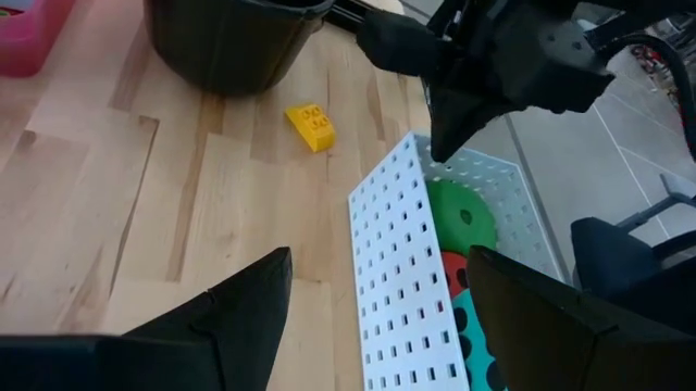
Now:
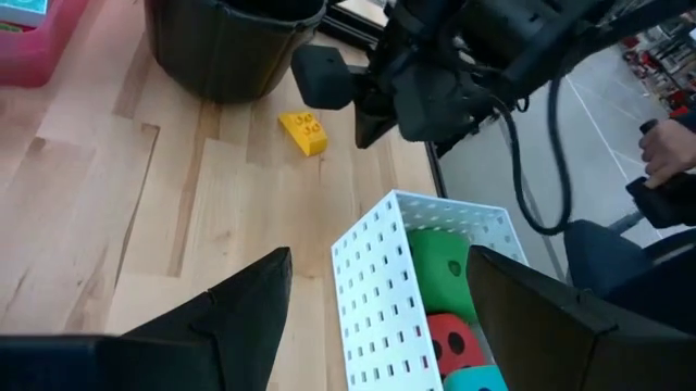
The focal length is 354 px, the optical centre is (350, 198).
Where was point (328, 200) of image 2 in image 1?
[336, 199]
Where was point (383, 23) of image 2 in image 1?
[392, 13]
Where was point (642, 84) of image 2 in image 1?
[650, 79]
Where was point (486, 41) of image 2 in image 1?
moved
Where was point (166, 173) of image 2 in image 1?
[166, 170]
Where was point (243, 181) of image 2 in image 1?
[246, 179]
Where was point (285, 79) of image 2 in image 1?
[292, 71]
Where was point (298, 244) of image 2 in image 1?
[303, 247]
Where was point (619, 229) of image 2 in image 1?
[627, 227]
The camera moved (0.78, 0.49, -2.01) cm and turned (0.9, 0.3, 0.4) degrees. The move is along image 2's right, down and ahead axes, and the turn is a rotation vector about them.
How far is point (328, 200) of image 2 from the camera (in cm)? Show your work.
Same point in image 1: (336, 199)
Lens distortion: small
Without the rotation = (336, 199) rotated by (-0.9, -0.3, -0.4) degrees = (334, 205)
Shift in x = 334 - 328 = 6 px, too small to triangulate
Estimated depth ≈ 41.0 cm
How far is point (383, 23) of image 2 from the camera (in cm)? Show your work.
Same point in image 1: (392, 13)
Lens distortion: small
Without the rotation = (392, 13) rotated by (-0.9, -0.3, -0.4) degrees = (389, 20)
Shift in x = 389 - 383 = 6 px, too small to triangulate
Estimated depth ≈ 68.4 cm
